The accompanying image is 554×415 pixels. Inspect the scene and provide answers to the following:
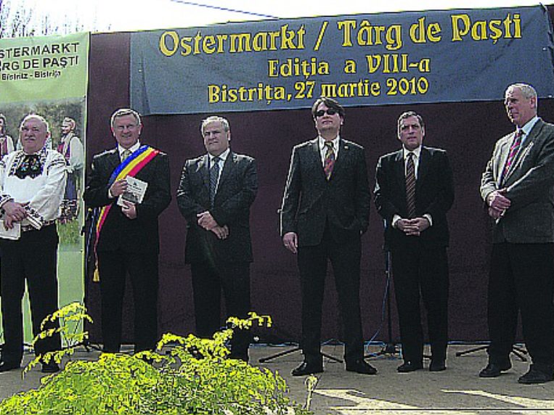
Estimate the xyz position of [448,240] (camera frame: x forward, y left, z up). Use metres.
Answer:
(5.24, -1.06, -0.20)

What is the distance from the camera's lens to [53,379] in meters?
1.55

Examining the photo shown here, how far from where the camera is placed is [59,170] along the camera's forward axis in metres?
5.41

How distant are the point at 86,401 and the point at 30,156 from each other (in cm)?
423

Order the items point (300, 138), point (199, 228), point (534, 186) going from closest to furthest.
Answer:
point (534, 186)
point (199, 228)
point (300, 138)

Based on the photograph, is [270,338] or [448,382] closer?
[448,382]

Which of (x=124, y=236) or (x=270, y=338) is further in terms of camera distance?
(x=270, y=338)

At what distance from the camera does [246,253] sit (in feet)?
17.7

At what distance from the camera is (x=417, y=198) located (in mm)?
5261

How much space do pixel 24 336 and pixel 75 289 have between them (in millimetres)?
576

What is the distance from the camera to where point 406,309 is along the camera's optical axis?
5241 millimetres

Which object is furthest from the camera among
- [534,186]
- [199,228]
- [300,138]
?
[300,138]

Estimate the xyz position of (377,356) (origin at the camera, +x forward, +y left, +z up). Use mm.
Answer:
(5886, -702, -1037)

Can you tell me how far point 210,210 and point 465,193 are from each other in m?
2.01

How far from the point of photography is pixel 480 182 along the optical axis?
20.3ft

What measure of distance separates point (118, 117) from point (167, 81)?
823mm

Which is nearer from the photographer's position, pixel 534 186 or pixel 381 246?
pixel 534 186

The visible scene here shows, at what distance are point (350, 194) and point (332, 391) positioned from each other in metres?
1.24

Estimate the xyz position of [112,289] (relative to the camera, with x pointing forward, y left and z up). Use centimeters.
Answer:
(554, 107, -54)

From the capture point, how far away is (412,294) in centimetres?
523

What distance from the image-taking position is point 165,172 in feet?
18.2

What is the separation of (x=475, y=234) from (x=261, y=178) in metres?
1.65

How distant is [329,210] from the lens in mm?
5160
